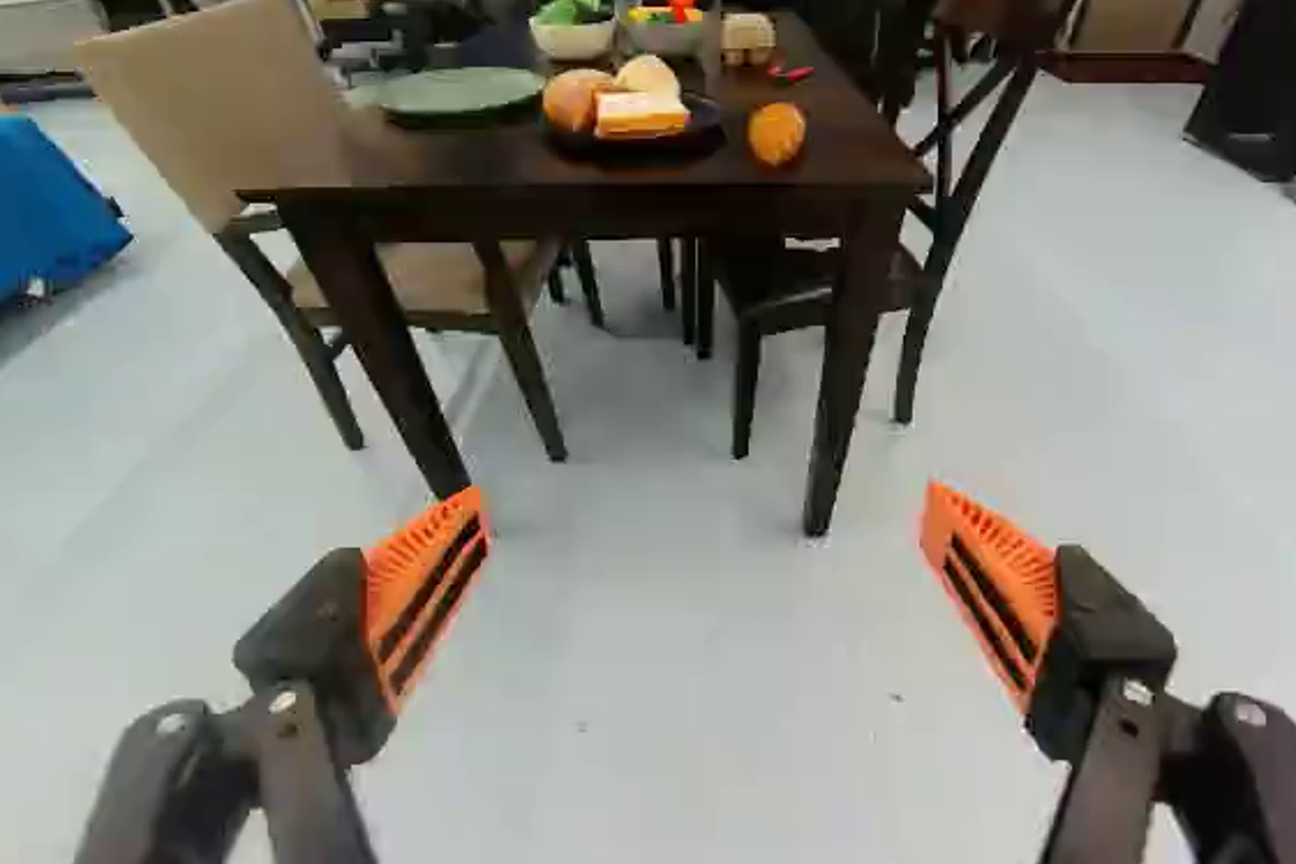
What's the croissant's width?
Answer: I'd say 6.9 centimeters.
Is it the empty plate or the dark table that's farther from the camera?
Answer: The empty plate, I'd say.
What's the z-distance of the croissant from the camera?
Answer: Around 65.0 centimeters.
